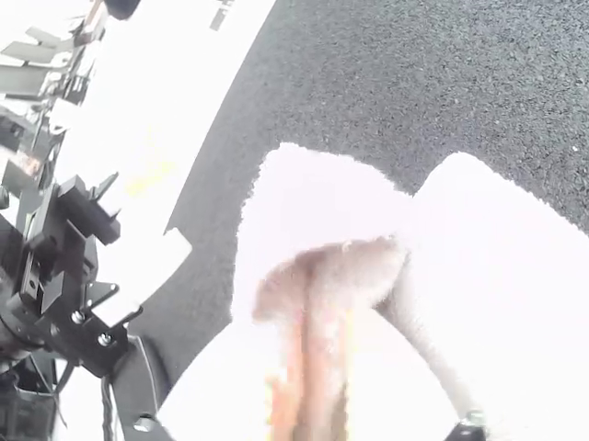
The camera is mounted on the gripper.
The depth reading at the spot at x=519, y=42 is 18.8 cm.
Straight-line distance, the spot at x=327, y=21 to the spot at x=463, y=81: 14.3 cm.
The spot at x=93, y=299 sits 22.8 cm from the camera.
